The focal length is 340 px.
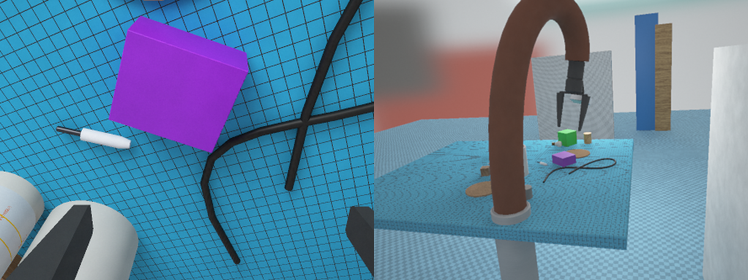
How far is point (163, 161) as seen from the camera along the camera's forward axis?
9.54 inches

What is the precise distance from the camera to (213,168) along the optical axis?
241mm

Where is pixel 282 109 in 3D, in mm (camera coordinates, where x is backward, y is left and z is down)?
(-210, -59, -19)

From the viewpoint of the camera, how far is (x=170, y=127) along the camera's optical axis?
0.191 meters

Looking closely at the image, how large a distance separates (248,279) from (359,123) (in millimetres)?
174

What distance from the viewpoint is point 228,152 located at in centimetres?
23.2

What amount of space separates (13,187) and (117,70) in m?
0.129

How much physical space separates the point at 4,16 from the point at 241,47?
139 mm

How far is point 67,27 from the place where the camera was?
7.73 inches

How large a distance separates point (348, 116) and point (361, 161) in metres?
0.041

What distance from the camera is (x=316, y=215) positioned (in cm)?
25.4

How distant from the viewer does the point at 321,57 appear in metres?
0.190

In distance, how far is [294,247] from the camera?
0.276 meters

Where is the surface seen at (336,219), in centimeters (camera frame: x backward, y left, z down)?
(-25.5, -11.2, 5.9)

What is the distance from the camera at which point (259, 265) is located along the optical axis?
0.961 feet

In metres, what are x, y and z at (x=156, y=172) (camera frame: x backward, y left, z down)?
(-0.249, 0.023, 0.024)

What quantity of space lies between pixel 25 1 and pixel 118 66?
62mm
